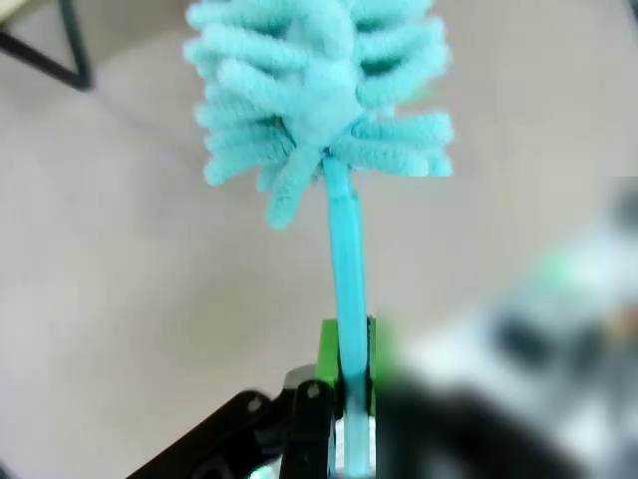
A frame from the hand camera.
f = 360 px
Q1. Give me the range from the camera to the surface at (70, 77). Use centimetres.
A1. Somewhere near 20.5 cm.

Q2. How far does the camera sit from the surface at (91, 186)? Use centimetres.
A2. It's about 25.8 cm away.

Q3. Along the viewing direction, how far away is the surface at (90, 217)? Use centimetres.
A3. Looks like 26.3 cm.

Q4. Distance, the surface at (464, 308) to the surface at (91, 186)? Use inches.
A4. 15.6 in

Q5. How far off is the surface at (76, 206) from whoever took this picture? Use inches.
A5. Maybe 10.2 in.

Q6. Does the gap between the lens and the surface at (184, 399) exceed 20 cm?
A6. yes

